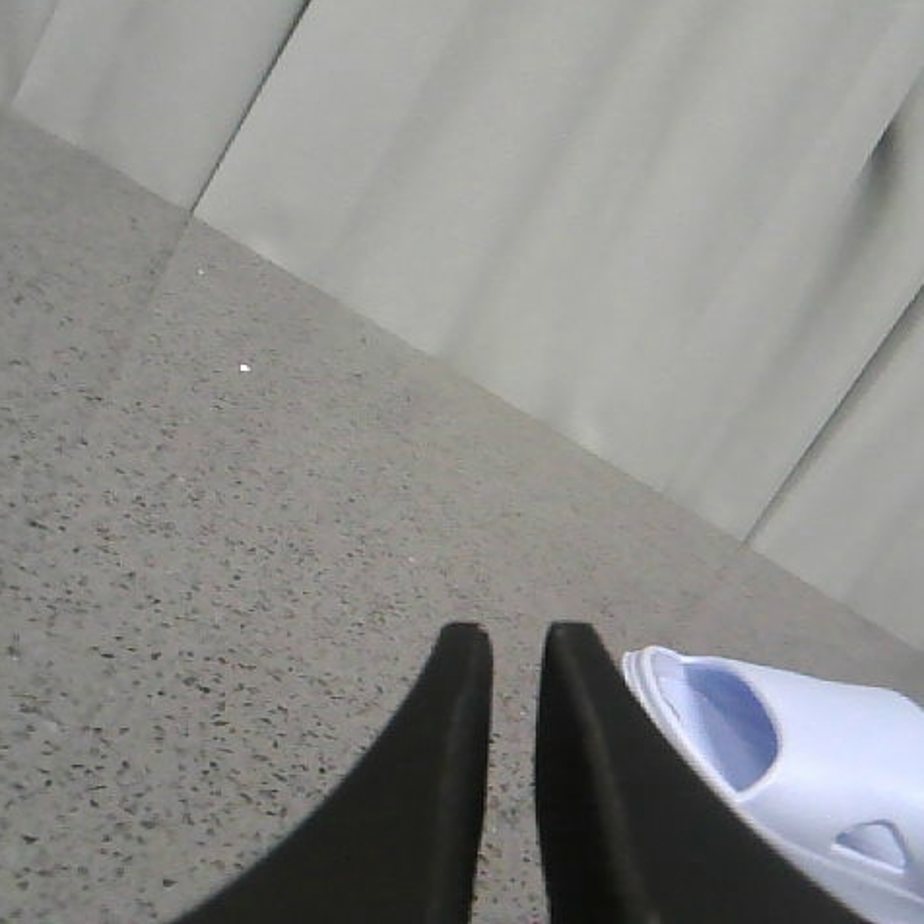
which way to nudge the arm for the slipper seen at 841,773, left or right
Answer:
right
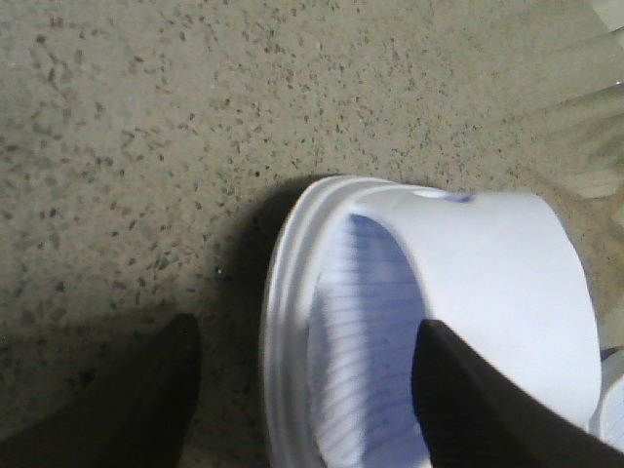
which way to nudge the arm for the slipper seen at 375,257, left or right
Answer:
right
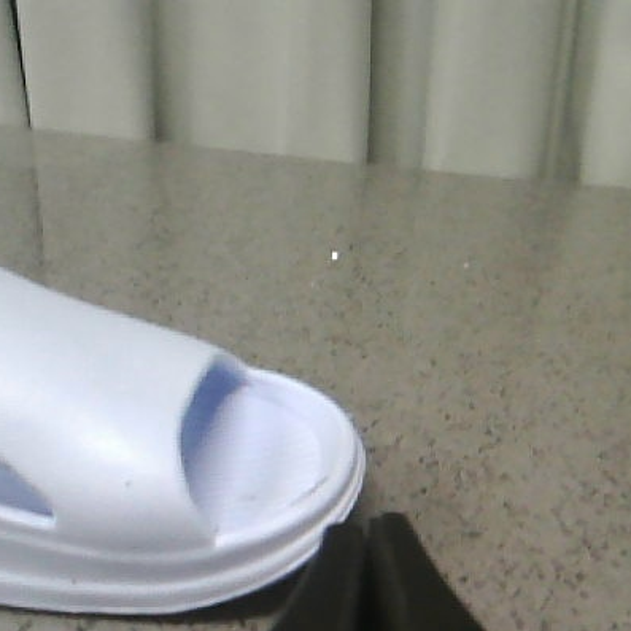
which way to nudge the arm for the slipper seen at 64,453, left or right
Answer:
left
